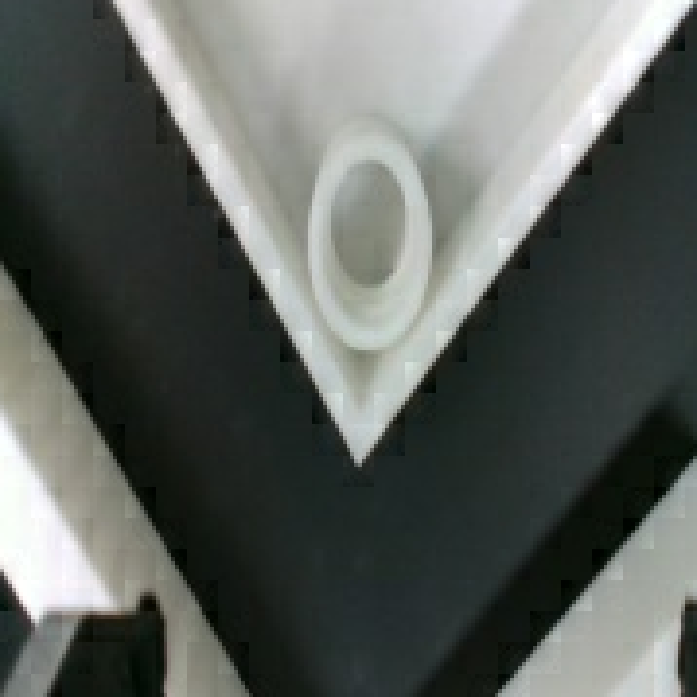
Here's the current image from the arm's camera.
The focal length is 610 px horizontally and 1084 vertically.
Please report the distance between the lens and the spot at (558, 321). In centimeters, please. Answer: about 18.9 cm
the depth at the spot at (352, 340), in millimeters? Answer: about 159 mm
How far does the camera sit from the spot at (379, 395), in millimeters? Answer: about 161 mm
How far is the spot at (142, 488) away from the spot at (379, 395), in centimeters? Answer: about 8.4 cm
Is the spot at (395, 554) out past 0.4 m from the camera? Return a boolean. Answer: false
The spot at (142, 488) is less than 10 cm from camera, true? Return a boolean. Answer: false
